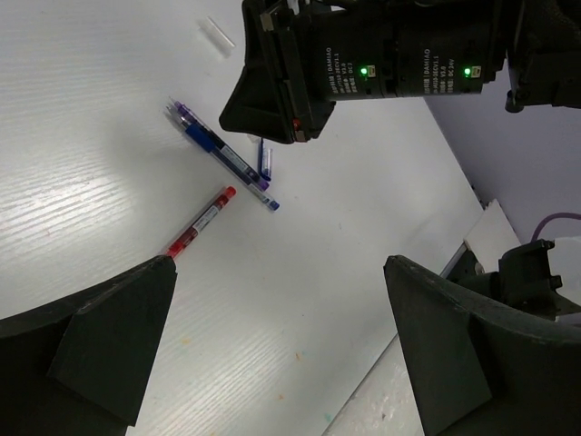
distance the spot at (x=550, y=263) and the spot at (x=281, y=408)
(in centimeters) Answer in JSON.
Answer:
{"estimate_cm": 32.2}
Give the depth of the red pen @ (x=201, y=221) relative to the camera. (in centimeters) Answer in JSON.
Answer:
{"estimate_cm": 29.9}
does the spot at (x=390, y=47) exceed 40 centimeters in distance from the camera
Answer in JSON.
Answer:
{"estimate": false}
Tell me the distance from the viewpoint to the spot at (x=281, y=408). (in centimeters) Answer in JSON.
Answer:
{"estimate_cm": 29.7}
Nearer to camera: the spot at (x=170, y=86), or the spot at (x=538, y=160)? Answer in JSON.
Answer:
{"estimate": "spot at (x=170, y=86)"}
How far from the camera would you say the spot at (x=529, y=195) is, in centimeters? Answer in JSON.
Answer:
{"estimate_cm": 65.4}
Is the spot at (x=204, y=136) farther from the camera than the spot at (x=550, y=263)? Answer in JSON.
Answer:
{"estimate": false}
